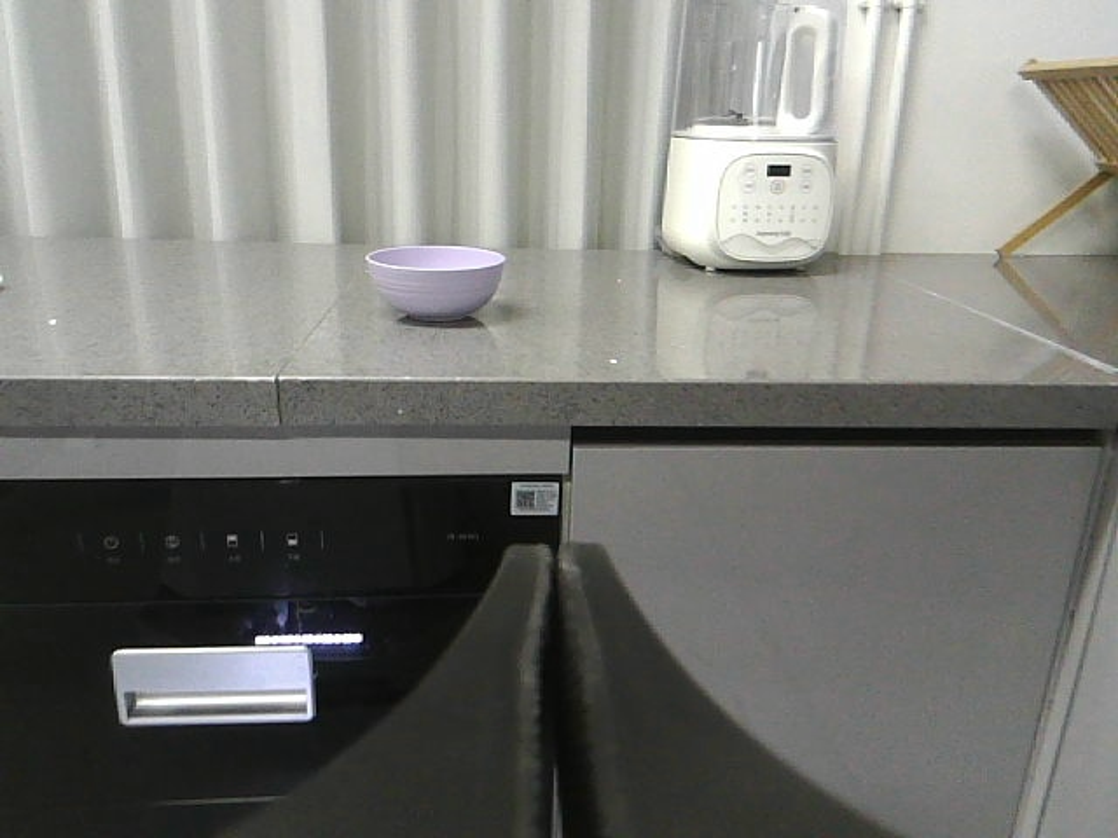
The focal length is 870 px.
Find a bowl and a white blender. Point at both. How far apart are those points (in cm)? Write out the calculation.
Bowl: at (434, 281), depth ≈ 79.9 cm
White blender: at (755, 144), depth ≈ 107.9 cm
Offset across the image ≈ 41.3 cm
Depth offset = 107.9 − 79.9 = 28.0 cm
Total distance = √(offset across the image² + depth offset²) = √(41.3² + 28.0²) = 49.9 cm
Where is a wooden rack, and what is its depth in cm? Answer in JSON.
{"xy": [1075, 119], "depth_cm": 119.2}
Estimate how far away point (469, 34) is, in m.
1.216
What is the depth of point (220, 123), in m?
1.218
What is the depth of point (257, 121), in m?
1.252
